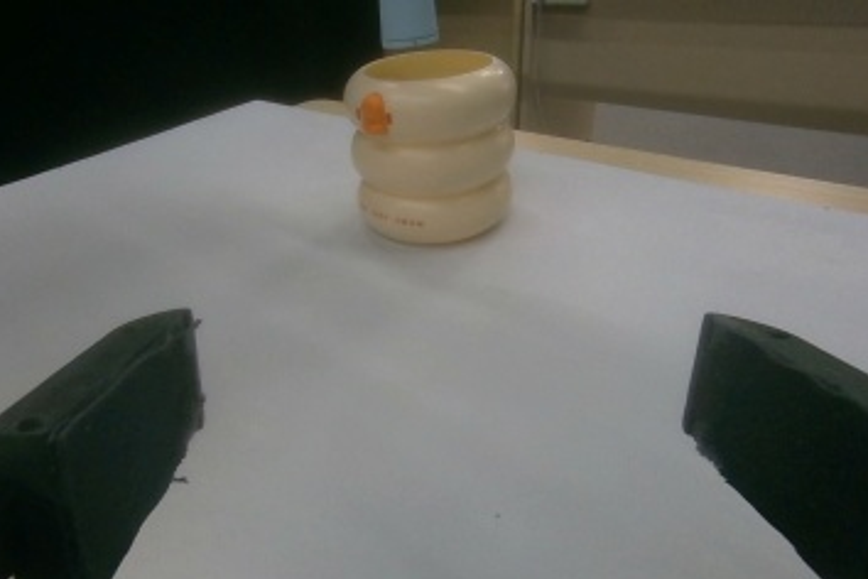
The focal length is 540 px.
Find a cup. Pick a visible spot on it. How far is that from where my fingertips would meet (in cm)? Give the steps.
Where the fingertips would meet: at (433, 325), depth ≈ 11.2 cm
Cup: at (432, 145), depth ≈ 29.8 cm
Ahead = object depth − fingertip depth = 29.8 − 11.2 = 18.6 cm
Right of the fingertips ≈ 1.4 cm
Down from the fingertips ≈ -8.9 cm
Total distance = √(ahead² + right² + down²) = √(18.6² + 1.4² + (-8.9)²) = 20.7 cm
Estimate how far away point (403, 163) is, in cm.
30.4
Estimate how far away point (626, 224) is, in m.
0.339
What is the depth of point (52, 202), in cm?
44.2
